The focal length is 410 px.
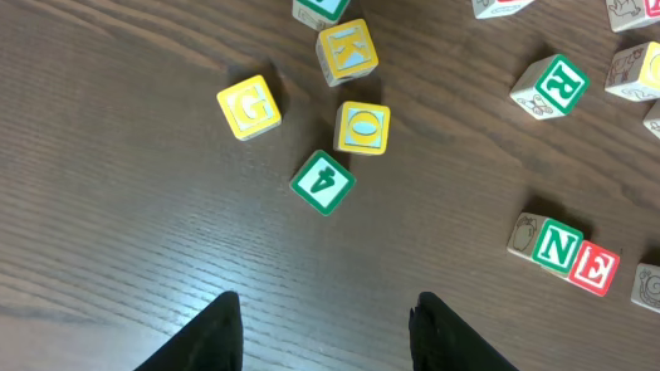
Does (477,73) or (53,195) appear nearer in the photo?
(53,195)

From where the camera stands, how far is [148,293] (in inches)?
10.63

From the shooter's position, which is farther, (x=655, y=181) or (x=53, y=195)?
(x=655, y=181)

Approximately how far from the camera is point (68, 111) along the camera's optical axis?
257 mm

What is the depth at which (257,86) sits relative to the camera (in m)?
0.241

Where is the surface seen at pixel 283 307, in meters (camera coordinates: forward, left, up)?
(0.281, 0.032, -0.083)

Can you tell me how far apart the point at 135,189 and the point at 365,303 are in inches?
6.82

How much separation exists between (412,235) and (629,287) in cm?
17.3

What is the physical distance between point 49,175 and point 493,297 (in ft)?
1.029

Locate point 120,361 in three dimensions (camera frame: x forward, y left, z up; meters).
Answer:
(0.270, 0.139, -0.117)

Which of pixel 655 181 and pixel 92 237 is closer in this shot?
pixel 92 237

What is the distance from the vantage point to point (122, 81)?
260 millimetres

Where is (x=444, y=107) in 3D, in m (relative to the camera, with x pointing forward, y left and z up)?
(0.286, -0.080, 0.055)

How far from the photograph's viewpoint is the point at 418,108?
284 millimetres

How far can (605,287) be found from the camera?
27.4cm

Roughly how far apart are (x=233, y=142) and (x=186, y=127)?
0.104ft

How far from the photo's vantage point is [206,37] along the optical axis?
0.868 ft

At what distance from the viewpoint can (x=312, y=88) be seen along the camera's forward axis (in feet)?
0.901

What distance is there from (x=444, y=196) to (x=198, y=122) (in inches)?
6.94

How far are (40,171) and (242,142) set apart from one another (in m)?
0.130

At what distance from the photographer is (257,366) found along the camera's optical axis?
0.922ft
